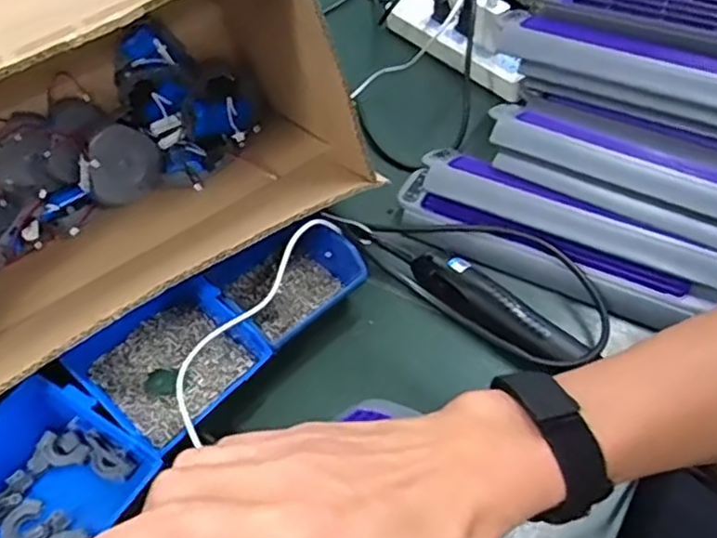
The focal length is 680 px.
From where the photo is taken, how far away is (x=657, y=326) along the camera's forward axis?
0.569 m

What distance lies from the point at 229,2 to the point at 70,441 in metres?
0.440

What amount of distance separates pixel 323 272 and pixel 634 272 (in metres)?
0.276

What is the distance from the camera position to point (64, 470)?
552mm

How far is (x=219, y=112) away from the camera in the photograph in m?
0.700

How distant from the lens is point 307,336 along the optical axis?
24.42 inches

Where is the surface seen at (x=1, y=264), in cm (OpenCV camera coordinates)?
(-33.2, -0.5, 66.3)

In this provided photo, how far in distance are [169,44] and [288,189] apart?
0.695ft

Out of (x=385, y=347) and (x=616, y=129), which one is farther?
(x=616, y=129)

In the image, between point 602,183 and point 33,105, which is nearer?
point 602,183

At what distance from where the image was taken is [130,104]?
69.0 cm

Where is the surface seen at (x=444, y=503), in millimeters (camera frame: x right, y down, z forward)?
(34, 91, 270)

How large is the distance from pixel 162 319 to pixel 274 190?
15.2 centimetres

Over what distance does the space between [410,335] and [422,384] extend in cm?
4.1

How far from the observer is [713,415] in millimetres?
305

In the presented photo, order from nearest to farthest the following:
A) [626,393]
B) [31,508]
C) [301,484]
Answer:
[301,484], [626,393], [31,508]

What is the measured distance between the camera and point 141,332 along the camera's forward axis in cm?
60.0

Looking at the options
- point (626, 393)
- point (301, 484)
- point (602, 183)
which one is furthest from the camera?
point (602, 183)

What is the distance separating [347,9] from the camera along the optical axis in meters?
0.940

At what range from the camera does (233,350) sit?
58.2 centimetres

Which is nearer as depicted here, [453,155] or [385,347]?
[385,347]

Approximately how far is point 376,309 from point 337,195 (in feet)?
0.373

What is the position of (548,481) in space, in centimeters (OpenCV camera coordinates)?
(7.9, 8.8, 28.2)
